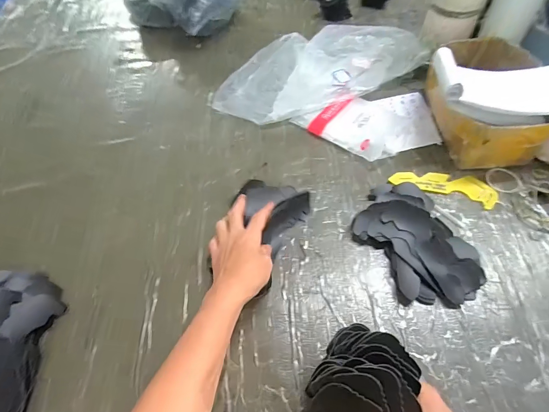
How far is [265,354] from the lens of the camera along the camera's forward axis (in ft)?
1.327

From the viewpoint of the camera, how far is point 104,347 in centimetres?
41.5

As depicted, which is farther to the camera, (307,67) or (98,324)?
(307,67)

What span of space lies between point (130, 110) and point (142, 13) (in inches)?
10.23

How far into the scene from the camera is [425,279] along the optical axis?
43.0cm

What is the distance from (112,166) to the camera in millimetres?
556

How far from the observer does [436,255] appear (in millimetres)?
440

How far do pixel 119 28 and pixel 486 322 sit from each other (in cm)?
88.9

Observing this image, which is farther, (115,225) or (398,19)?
(398,19)

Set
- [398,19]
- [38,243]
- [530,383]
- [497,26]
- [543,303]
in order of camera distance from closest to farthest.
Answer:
[530,383] → [543,303] → [38,243] → [497,26] → [398,19]

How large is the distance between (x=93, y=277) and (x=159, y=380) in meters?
0.236

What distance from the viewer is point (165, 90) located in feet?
2.154

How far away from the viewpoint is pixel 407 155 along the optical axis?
1.811ft

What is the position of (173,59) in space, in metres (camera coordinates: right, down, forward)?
(-0.209, -0.302, 0.710)

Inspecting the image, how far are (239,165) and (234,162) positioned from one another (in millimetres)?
11

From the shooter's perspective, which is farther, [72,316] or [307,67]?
[307,67]

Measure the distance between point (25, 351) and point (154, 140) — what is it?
0.347 metres

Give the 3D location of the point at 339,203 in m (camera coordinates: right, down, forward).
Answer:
(0.096, -0.004, 0.513)

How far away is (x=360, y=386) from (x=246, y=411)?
0.143 metres

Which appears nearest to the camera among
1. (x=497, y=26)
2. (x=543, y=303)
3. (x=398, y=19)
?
(x=543, y=303)

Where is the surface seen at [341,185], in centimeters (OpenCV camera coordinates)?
(10.4, -3.1, 52.9)

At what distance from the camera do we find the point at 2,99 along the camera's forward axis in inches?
25.10

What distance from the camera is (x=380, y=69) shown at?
619 millimetres
